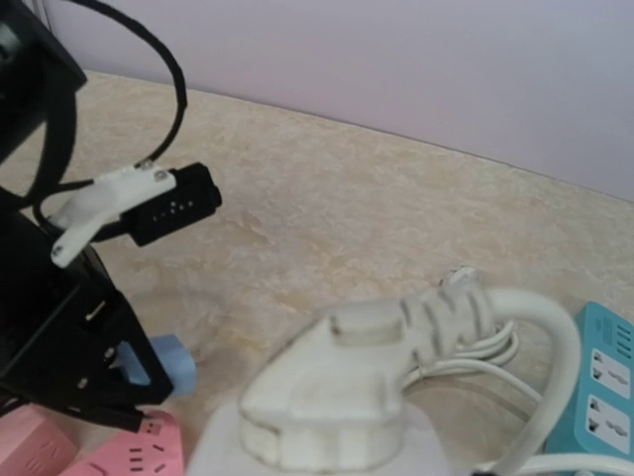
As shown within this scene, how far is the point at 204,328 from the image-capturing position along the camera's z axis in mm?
396

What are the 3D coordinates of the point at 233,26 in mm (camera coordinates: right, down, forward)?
(-96, -259, 586)

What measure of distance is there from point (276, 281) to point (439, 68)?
0.958 feet

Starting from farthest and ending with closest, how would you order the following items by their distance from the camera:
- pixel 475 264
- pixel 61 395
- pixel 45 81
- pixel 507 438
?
pixel 475 264 → pixel 507 438 → pixel 61 395 → pixel 45 81

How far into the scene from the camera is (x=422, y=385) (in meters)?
0.366

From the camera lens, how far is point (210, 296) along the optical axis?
420mm

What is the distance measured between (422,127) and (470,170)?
0.077m

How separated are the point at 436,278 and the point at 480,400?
120mm

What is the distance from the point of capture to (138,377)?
271 millimetres

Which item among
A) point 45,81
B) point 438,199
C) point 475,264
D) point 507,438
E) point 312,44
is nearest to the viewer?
point 45,81

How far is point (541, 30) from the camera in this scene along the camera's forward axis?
0.453 metres

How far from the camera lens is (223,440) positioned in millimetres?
101

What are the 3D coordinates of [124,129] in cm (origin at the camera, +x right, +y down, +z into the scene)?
(-23.0, -13.4, 59.1)

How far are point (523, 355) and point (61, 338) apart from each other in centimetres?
33.5

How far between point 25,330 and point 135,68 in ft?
1.879

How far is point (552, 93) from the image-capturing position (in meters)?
0.490

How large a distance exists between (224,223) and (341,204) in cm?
11.7

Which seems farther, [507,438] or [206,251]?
[206,251]

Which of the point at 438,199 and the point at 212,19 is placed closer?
the point at 438,199

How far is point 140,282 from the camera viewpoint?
427 millimetres

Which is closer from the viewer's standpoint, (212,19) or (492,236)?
(492,236)

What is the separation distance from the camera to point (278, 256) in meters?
0.453

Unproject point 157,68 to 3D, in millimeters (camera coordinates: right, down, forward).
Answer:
(-218, -238, 675)
